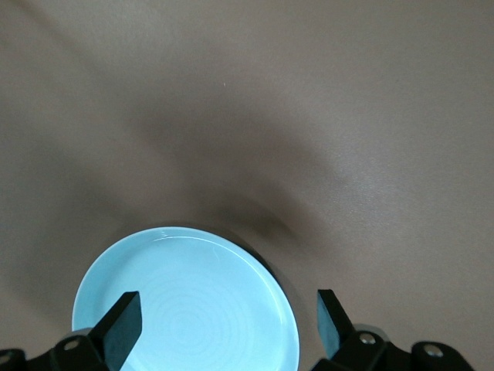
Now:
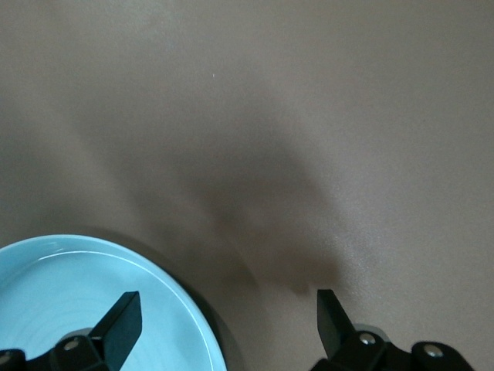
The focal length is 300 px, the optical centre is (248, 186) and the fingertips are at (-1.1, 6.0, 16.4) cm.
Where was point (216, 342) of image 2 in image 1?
[276, 283]
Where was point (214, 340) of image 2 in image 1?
[274, 282]
